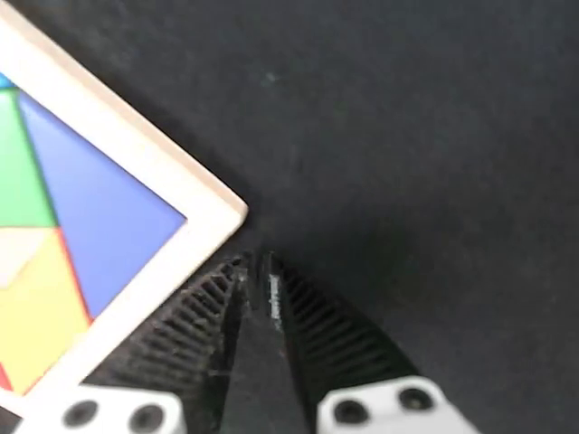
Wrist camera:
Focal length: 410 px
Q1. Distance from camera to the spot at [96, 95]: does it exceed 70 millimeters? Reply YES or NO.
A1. YES.

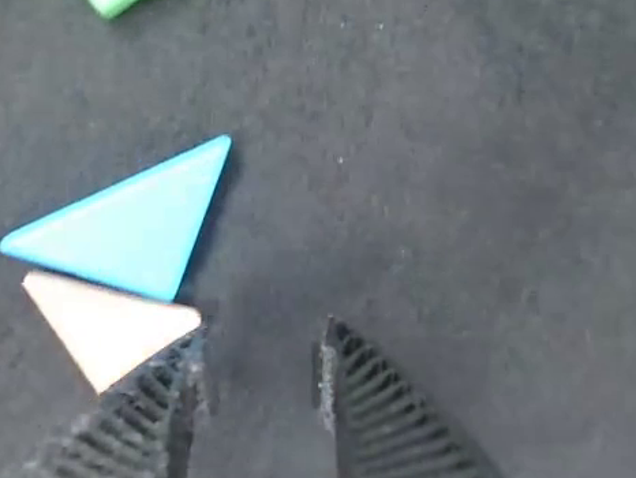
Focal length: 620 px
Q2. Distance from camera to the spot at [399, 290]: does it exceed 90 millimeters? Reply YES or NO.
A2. YES.

